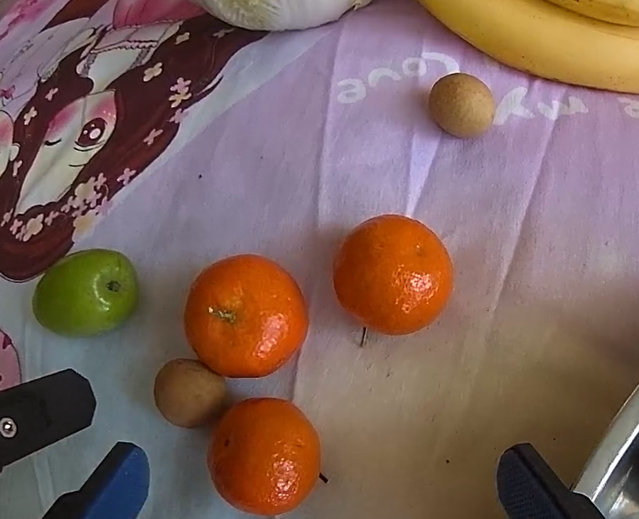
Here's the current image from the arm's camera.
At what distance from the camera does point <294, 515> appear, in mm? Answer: Approximately 125 millimetres.
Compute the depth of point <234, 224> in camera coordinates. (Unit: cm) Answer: Somewhere near 17.0 centimetres.
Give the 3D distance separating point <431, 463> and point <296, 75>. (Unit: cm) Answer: roughly 17.0 centimetres
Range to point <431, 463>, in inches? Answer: Roughly 4.8 inches.
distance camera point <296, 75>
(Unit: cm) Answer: Approximately 19.1 centimetres.
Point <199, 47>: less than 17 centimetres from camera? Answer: No
